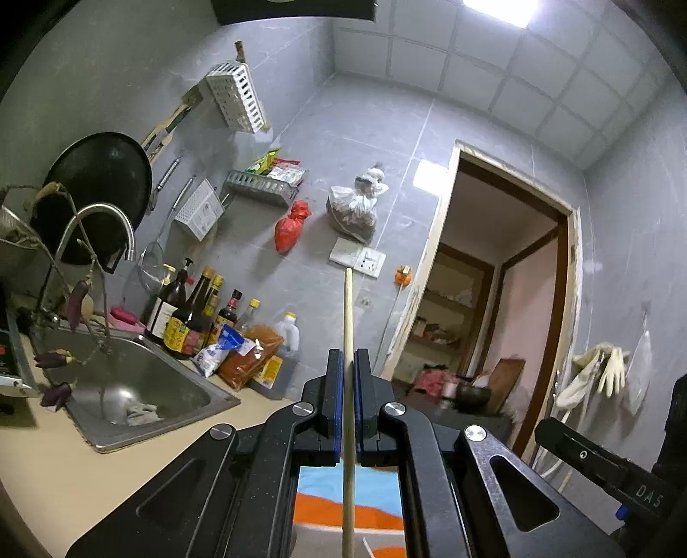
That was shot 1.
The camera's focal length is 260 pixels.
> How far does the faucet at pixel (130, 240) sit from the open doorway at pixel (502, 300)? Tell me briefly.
2239 mm
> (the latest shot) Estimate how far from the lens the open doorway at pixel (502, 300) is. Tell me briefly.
The open doorway at pixel (502, 300) sits about 1857 mm away.
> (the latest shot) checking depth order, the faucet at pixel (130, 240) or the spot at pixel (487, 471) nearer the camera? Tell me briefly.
Going with the spot at pixel (487, 471).
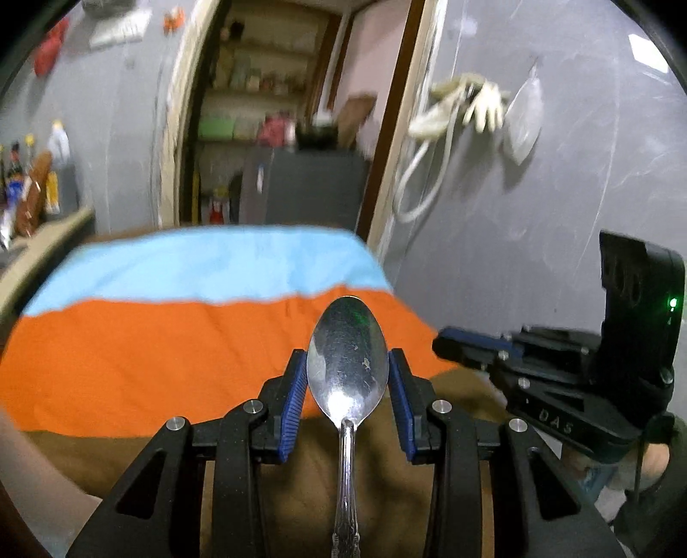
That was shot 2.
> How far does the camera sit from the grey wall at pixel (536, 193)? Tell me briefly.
That's 525 mm.
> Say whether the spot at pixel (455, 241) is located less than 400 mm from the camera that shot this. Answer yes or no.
No.
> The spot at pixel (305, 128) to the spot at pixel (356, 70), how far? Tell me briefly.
Estimated: 653 mm.
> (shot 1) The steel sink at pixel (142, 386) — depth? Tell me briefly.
Approximately 485 mm.
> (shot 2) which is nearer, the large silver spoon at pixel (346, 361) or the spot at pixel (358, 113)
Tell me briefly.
It's the large silver spoon at pixel (346, 361).
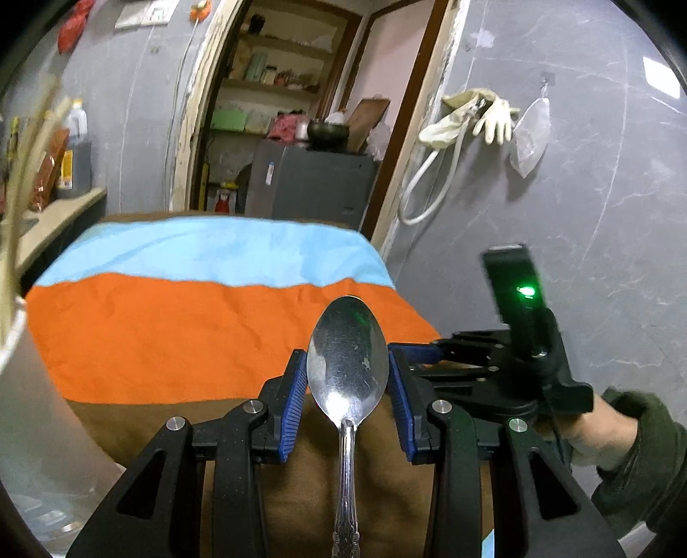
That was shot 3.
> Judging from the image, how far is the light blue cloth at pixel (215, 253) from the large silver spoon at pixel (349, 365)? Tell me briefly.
roughly 262 mm
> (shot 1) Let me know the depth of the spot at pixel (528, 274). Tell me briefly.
Somewhere near 1548 mm.
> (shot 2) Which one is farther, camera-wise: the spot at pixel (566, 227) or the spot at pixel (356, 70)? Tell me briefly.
The more distant is the spot at pixel (356, 70).
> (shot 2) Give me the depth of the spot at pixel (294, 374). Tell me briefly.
101 mm, roughly.
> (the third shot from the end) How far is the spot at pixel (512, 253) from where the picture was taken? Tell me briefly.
Looks like 1898 mm.
